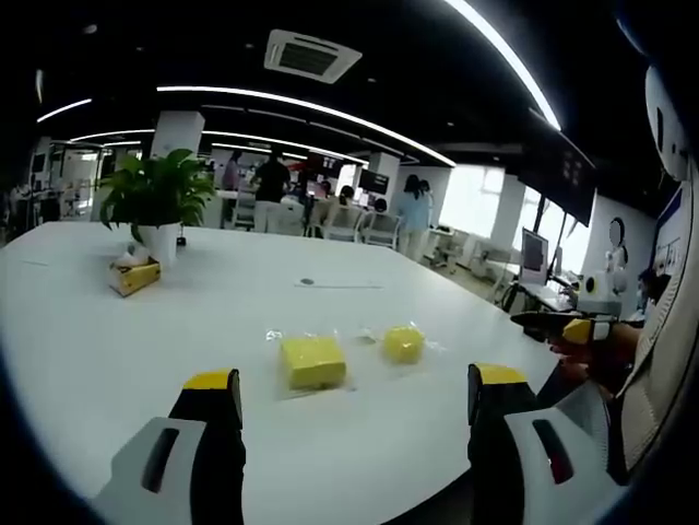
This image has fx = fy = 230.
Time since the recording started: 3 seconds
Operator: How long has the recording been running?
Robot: 3 seconds
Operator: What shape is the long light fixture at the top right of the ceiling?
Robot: It looks like a long, thin, curved strip.
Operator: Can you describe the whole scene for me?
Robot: This is a wide, distorted view of a busy open office with a dark ceiling and bright strip lights. A large white table fills the foreground, with a leafy plant and a few small items on it, and gripper jaws reach in from the bottom. Several people are standing or sitting in the background near desks and screens.
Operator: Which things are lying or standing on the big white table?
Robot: There is a potted plant, a small tissue pack or box, and two yellow items in clear wrapping.
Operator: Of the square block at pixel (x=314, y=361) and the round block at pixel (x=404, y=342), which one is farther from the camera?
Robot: Measured from the camera, the farther of the round block at pixel (x=404, y=342) and the square block at pixel (x=314, y=361) is the round block.
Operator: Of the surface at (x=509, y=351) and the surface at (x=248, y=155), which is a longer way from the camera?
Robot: Ranking the surface at (x=509, y=351) and the surface at (x=248, y=155) by depth, the farther comes out as the surface at (x=248, y=155).
